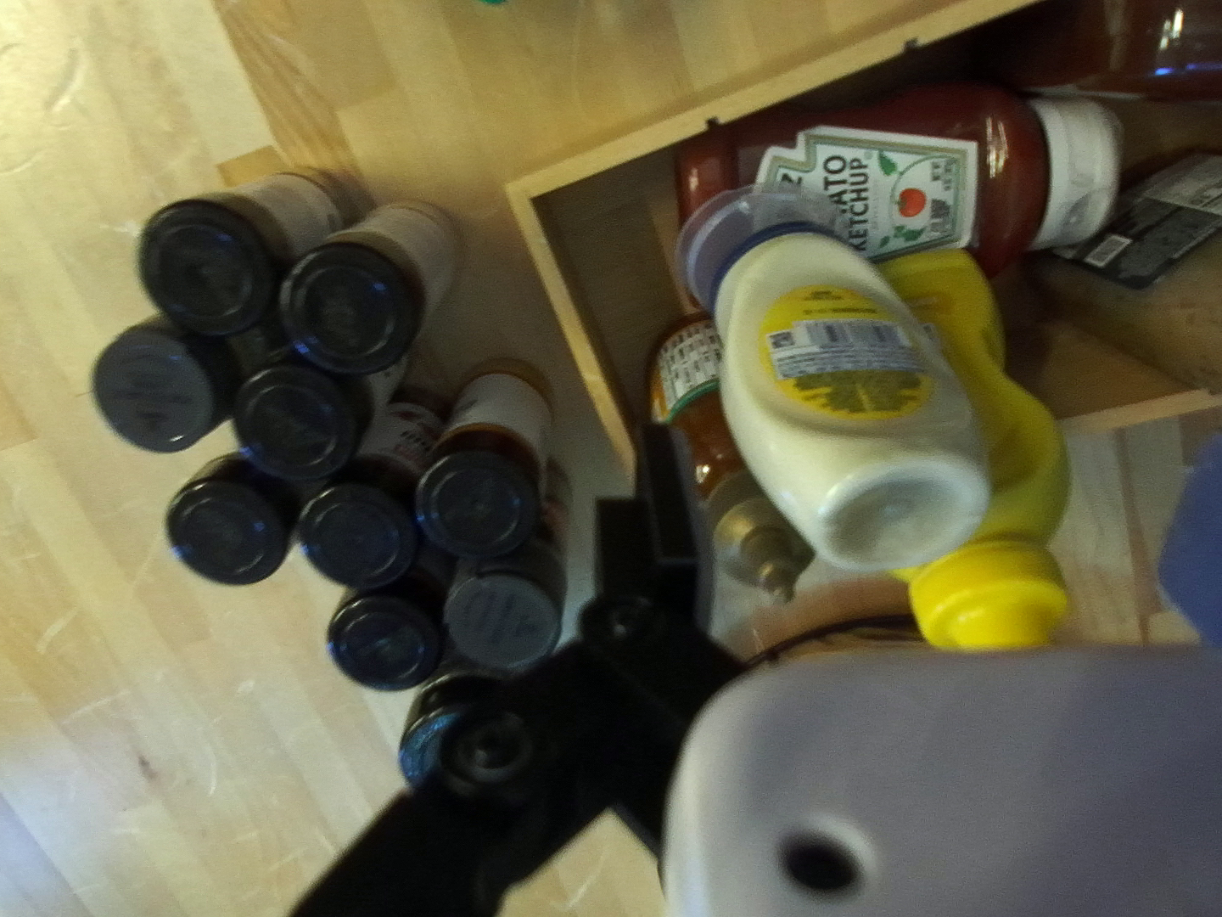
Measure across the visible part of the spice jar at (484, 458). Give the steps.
Physical span ≈ 3.9 cm
Edges: (433, 452), (543, 465)
Span in pixels = √((543 − 433)² + (465 − 452)²) = 111 px
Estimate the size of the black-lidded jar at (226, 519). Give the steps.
Physical span ≈ 4.4 cm
Edges: (178, 492), (287, 553)
Span in pixels = √((287 − 178)² + (553 − 492)²) = 125 px
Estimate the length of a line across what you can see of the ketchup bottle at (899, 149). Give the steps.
Physical span ≈ 5.7 cm
Edges: (885, 258), (907, 90)
Span in pixels = √((907 − 885)² + (258 − 90)²) = 169 px
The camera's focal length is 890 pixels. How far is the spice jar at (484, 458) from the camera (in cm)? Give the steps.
Depth = focal length × physical span ÷ span in pixels = 890 × 3.9 ÷ 111 = 31.3 cm
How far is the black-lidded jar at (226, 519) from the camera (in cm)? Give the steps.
Depth = focal length × physical span ÷ span in pixels = 890 × 4.4 ÷ 125 = 31.3 cm
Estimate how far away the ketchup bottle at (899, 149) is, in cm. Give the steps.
Depth = focal length × physical span ÷ span in pixels = 890 × 5.7 ÷ 169 = 30.0 cm
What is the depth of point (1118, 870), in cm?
6.2
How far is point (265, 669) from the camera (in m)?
0.475
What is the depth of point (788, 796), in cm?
6.9
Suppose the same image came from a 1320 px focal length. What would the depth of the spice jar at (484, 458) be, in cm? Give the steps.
Depth = focal length × physical span ÷ span in pixels = 1320 × 3.9 ÷ 111 = 46.4 cm
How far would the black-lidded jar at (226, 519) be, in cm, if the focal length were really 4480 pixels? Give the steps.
Depth = focal length × physical span ÷ span in pixels = 4480 × 4.4 ÷ 125 = 157.7 cm
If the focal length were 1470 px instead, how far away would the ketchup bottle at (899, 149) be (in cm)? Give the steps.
Depth = focal length × physical span ÷ span in pixels = 1470 × 5.7 ÷ 169 = 49.6 cm
